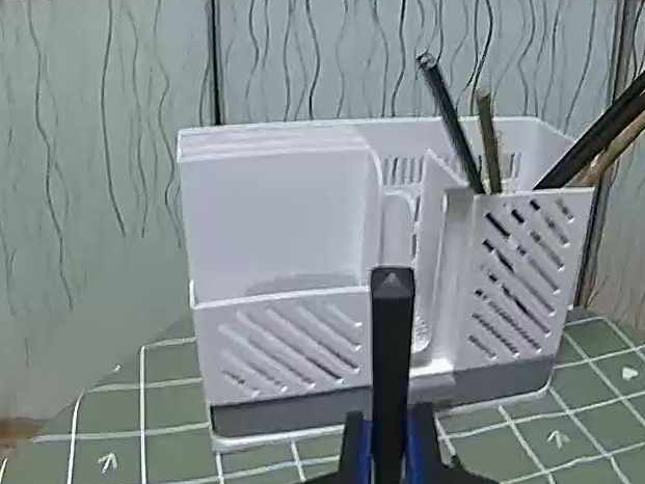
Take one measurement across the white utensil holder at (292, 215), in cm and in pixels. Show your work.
Real size: about 23.9 cm
Opposite edges: (190, 287), (583, 252)
Apparent size = sqrt((583 - 190)^2 + (287 - 252)^2) = 395 px
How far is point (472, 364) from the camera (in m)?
0.409
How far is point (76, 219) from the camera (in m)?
0.724
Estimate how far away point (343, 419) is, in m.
0.403
